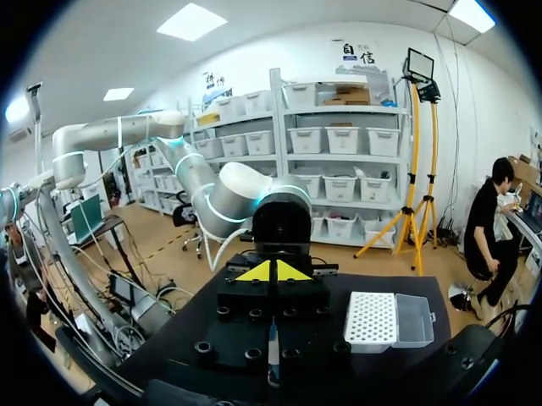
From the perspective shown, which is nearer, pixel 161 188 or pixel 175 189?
pixel 175 189

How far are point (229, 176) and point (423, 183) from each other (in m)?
2.075

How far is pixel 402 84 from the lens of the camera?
1.217m

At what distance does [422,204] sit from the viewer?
126.4 cm

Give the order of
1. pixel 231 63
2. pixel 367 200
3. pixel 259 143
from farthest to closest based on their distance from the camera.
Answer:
pixel 231 63 > pixel 259 143 > pixel 367 200

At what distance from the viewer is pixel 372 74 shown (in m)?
1.368

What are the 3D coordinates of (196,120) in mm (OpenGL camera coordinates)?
(-998, 996, -2004)

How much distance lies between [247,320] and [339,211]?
75.03 inches

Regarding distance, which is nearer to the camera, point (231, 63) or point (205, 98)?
point (231, 63)

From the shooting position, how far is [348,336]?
0.225 metres

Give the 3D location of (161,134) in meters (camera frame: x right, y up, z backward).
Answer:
(-0.368, 0.207, -0.472)

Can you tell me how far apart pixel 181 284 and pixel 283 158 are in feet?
4.981

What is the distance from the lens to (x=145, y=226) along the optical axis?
2.532m

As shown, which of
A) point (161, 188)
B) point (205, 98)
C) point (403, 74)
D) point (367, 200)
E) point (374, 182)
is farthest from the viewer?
point (161, 188)

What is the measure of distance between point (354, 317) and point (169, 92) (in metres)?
3.894

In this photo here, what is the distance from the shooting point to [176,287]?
4.313 feet

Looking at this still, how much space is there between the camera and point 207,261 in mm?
1686

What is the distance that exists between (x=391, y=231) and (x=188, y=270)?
2.028m

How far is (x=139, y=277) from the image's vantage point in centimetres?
137.0

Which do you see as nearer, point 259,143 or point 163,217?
point 259,143

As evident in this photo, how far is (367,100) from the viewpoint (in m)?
1.296

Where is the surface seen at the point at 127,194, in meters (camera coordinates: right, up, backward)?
(-4.287, 0.101, -3.924)

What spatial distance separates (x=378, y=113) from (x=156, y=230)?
340.3 centimetres
